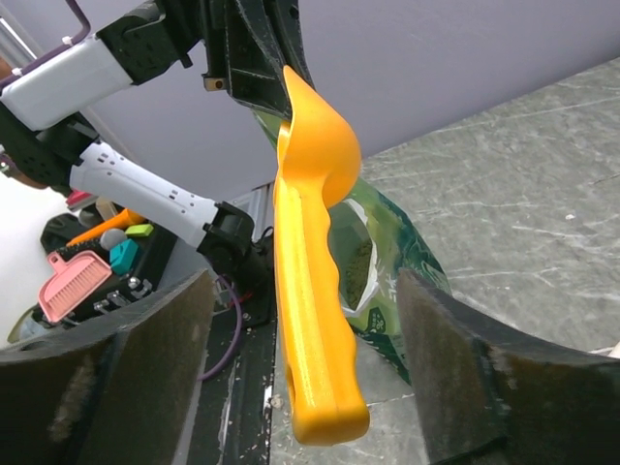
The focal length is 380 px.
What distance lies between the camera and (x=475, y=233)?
0.540 m

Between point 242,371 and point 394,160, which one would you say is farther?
point 394,160

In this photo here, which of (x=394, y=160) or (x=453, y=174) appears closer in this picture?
(x=453, y=174)

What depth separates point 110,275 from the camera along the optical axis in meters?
0.771

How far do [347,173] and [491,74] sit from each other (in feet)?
2.257

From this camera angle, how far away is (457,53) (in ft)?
2.329

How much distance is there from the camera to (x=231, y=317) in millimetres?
629

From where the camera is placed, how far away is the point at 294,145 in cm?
17.9

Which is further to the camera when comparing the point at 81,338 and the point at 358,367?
the point at 358,367

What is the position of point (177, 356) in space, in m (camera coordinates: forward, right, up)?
(0.114, -0.042, -0.038)

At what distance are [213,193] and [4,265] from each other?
2.040 m

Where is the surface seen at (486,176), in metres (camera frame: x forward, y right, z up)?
(0.611, 0.273, 0.087)

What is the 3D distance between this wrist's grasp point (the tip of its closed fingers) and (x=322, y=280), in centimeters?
1.3

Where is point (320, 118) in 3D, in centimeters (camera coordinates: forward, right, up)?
(19.0, 0.1, 5.6)

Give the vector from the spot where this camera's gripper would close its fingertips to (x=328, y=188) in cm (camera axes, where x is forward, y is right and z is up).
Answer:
(4.1, 1.1, 3.9)

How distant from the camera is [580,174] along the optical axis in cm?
53.4

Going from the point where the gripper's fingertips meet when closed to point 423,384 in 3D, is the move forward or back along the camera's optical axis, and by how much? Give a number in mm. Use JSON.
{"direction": "back", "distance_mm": 37}

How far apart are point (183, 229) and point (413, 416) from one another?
0.392 m

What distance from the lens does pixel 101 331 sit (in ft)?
0.276

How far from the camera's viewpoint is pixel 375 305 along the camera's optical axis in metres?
0.299

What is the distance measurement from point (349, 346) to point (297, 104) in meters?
0.127

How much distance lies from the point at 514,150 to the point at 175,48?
53.6cm

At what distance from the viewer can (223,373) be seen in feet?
1.816

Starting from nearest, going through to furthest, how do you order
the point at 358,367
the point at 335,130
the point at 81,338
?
the point at 81,338 < the point at 335,130 < the point at 358,367

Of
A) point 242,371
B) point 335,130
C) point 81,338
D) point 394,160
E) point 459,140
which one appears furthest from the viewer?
point 394,160

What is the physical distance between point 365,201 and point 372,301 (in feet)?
0.301

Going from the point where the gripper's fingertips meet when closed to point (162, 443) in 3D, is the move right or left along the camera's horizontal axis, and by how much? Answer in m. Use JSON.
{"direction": "left", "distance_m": 0.037}
